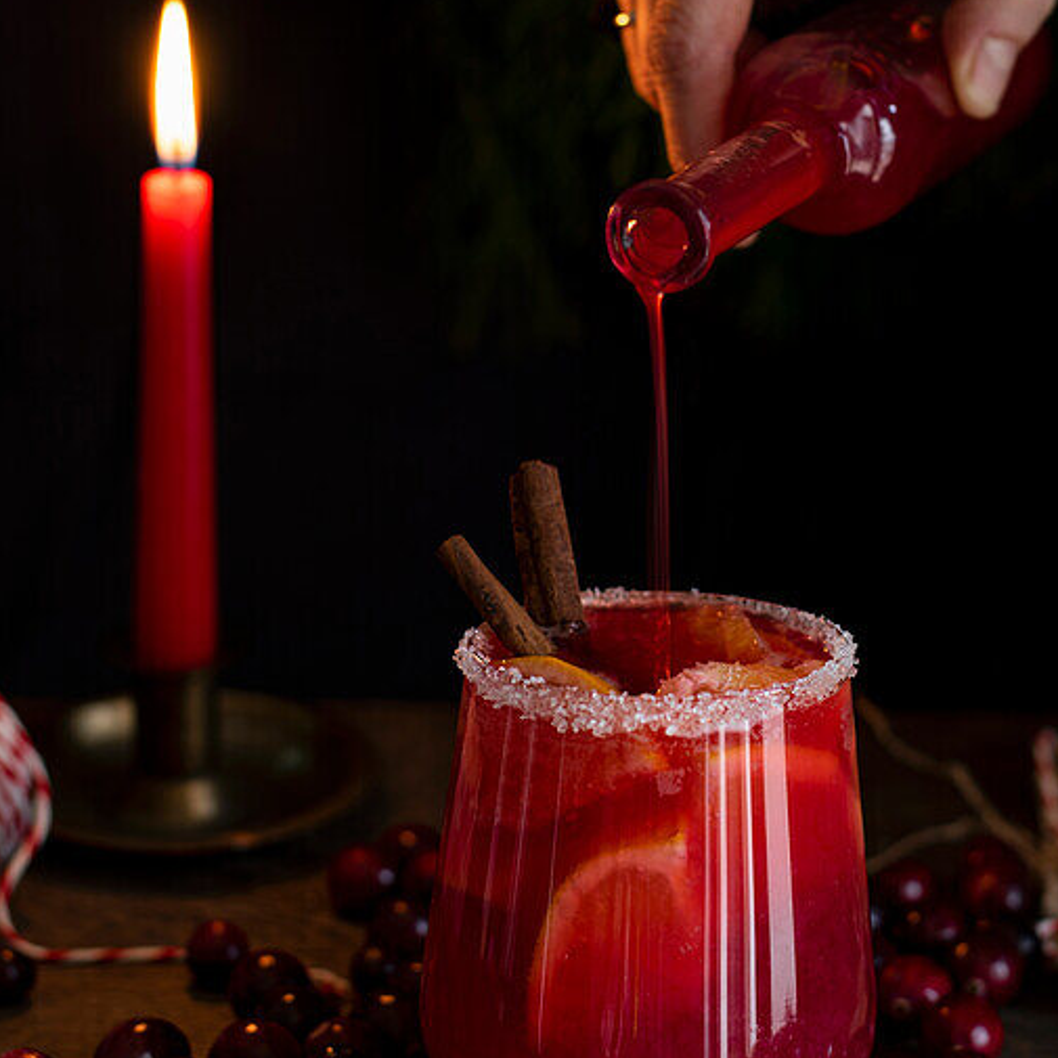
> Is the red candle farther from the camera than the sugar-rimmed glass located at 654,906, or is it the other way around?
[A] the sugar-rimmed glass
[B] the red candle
[B] the red candle
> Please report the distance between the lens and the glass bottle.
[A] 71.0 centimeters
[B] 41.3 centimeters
[A] 71.0 centimeters
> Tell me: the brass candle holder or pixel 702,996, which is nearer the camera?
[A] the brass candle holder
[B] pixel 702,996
[B] pixel 702,996
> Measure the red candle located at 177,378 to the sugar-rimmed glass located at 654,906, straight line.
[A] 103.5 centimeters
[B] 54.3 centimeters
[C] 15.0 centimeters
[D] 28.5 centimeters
[D] 28.5 centimeters
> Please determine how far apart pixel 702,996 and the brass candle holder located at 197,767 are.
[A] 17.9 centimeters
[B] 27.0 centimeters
[B] 27.0 centimeters
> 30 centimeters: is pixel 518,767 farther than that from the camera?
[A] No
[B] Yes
[B] Yes
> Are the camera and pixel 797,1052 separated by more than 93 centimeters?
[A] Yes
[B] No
[B] No
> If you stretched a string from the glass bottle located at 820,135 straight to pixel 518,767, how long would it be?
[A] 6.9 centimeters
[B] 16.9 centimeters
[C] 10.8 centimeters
[B] 16.9 centimeters
